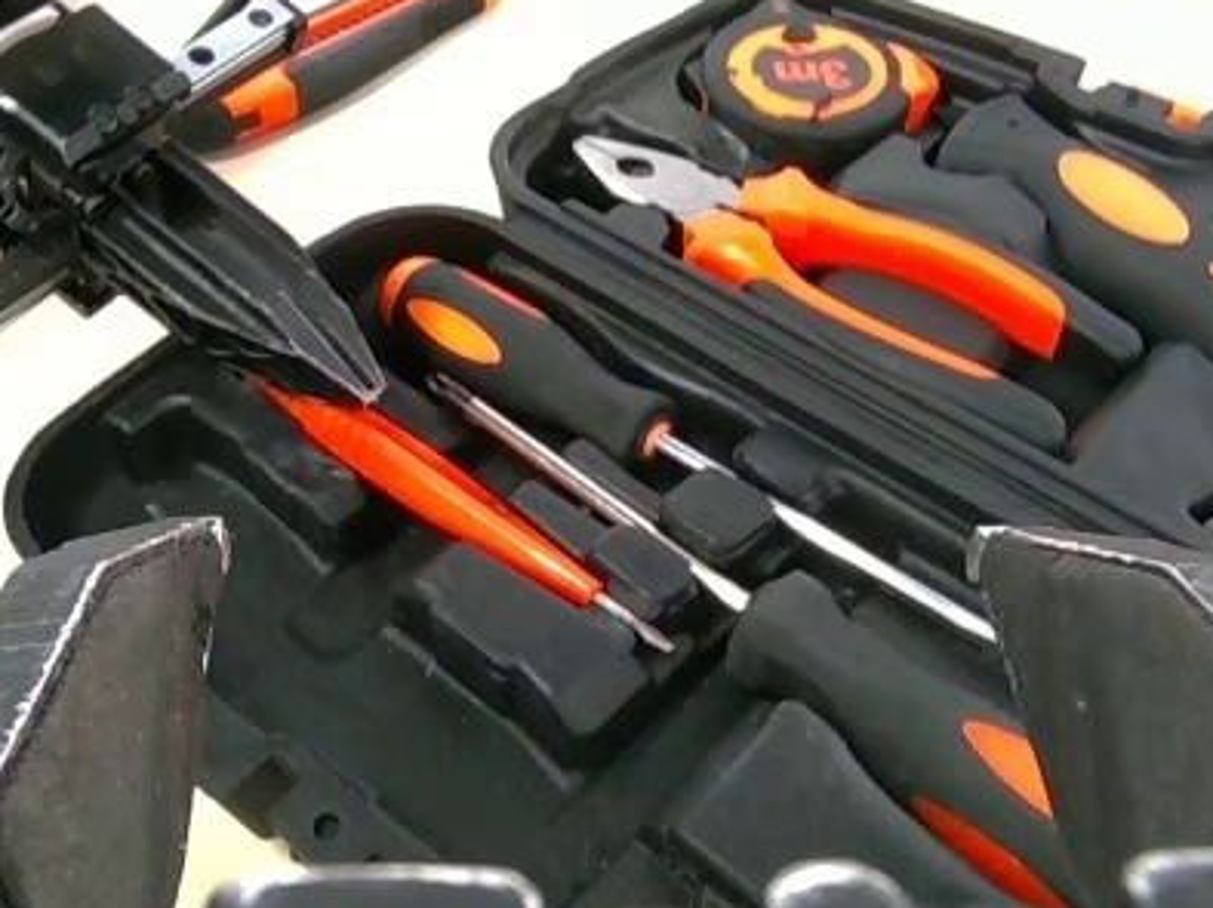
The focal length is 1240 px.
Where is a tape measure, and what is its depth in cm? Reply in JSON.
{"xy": [798, 81], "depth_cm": 33.9}
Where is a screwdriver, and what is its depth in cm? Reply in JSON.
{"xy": [407, 469], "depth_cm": 26.0}
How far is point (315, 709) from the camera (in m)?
0.244
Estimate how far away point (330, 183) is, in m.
0.370
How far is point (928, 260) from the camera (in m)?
0.290
